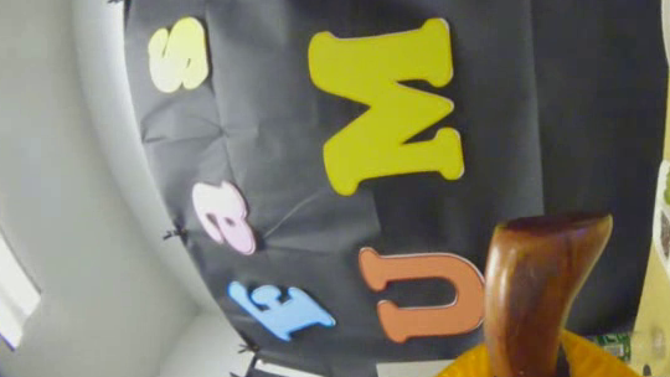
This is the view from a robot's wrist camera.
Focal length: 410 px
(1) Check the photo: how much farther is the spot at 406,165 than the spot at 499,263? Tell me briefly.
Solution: Something like 0.750 m.
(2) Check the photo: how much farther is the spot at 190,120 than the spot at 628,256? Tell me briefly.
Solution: Something like 0.389 m.
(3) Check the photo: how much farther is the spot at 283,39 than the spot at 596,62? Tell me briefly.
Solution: Something like 0.262 m.
